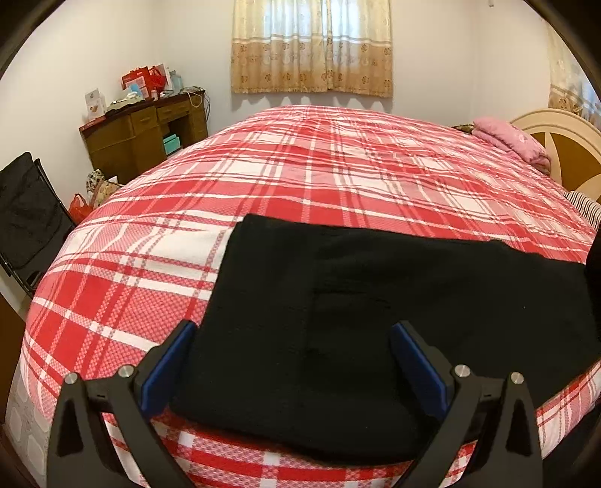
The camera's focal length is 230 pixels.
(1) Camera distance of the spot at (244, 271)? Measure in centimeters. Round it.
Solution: Looks like 12 cm.
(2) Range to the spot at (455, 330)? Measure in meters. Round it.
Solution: It's 0.10 m away.
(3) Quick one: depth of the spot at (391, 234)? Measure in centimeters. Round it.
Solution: Approximately 15 cm.
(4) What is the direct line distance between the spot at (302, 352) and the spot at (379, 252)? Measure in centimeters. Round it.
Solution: About 8 cm.
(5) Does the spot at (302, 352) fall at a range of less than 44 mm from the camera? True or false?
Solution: False.
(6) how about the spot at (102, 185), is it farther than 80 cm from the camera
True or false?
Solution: True.
